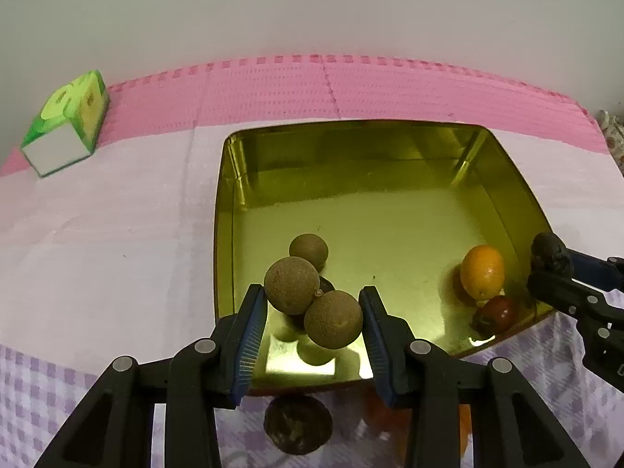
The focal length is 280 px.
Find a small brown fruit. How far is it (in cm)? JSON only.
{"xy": [290, 280], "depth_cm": 10.9}
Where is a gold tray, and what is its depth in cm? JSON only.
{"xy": [400, 199], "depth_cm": 23.1}
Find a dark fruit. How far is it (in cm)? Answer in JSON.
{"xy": [298, 423], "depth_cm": 12.0}
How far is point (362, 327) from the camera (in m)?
0.102
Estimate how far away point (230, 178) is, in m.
0.201
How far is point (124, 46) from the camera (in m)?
0.301
